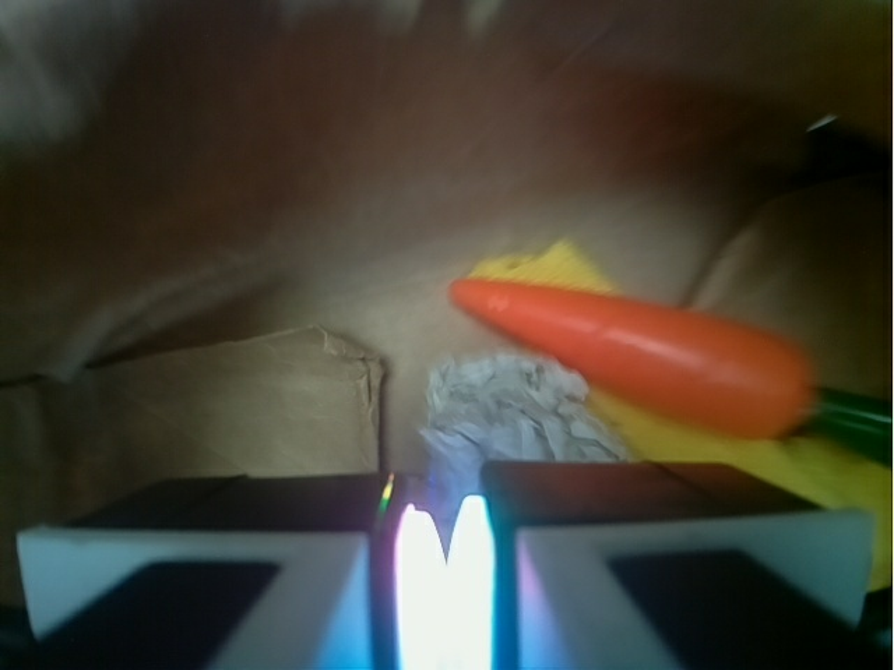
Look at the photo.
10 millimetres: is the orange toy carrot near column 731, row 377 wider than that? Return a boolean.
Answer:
true
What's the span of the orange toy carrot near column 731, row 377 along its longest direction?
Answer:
97 millimetres
